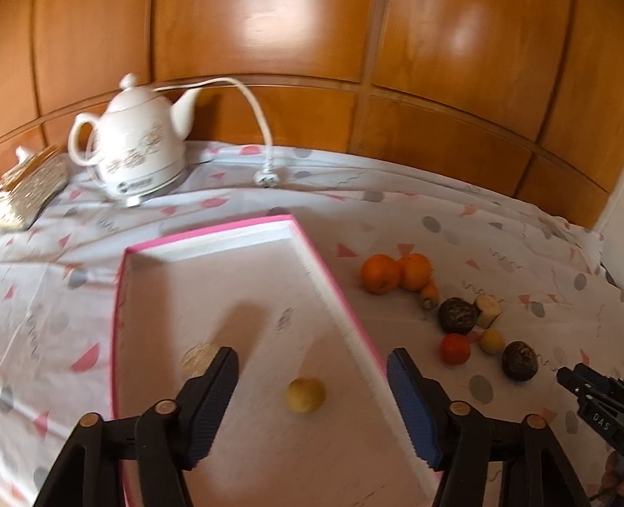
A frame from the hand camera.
camera-to-surface at x=87, y=263 distance: 25.9 centimeters
camera-to-surface at x=243, y=472 distance: 13.6 centimeters
camera-to-surface at x=447, y=140 distance: 45.0 centimeters
camera-to-surface at x=246, y=308 distance: 23.9 centimeters
